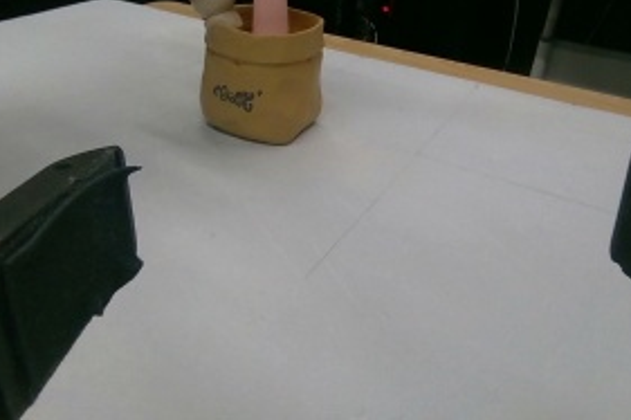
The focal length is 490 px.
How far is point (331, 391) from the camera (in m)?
0.175
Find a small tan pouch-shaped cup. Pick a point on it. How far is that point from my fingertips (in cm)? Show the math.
Where the fingertips would meet: at (369, 187), depth: about 11.2 cm
Small tan pouch-shaped cup: at (261, 93), depth: about 30.7 cm
Forward = object depth - fingertip depth = 30.7 - 11.2 = 19.5 cm
Right of the fingertips: about -5.2 cm
Down from the fingertips: about -4.5 cm
Distance = sqrt(forward^2 + right^2 + down^2) = sqrt(19.5^2 + (-5.2)^2 + (-4.5)^2) = 20.7 cm
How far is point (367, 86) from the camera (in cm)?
42.1
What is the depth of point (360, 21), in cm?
204.2
